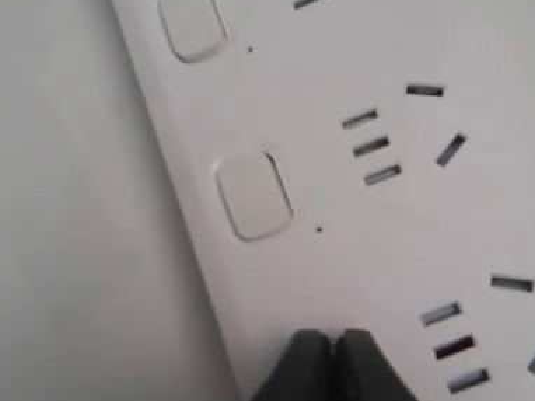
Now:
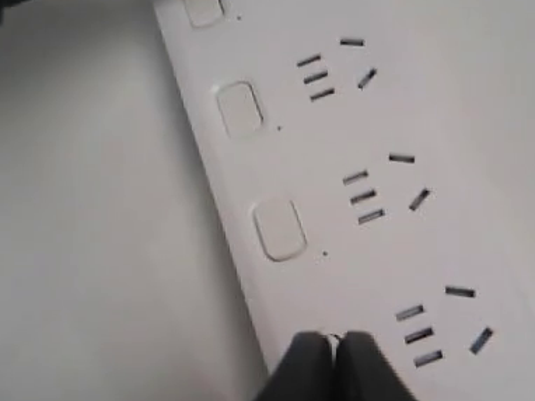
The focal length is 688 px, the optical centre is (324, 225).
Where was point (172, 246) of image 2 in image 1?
[67, 66]
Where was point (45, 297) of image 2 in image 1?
out of view
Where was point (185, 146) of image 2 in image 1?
out of view
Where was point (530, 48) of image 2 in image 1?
out of view
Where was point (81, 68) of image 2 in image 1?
out of view
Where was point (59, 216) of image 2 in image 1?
out of view
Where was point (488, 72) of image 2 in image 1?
out of view
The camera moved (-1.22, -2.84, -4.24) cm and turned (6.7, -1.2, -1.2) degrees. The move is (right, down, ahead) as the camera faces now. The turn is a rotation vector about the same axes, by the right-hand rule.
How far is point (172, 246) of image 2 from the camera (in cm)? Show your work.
Same point in image 1: (67, 66)
Lens distortion: small
With the camera's turn undone = (67, 66) rotated by (-6.7, 1.2, 1.2) degrees = (91, 145)
Shift in y = 145 − 246 = -101 px
Pixels from centre = 145 − 225 = -80 px
Depth = (focal length × move down − pixels from centre × move ahead) ÷ shift = (688 × (-2.84) − (-80) × (-4.24)) ÷ (-101) = (-1953.92 − 339.2) ÷ (-101) = -2293.12 ÷ (-101) = 22.7 cm
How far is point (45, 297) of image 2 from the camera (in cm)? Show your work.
Same point in image 1: out of view, so can't triangulate
Estimated depth ≈ 23.0 cm
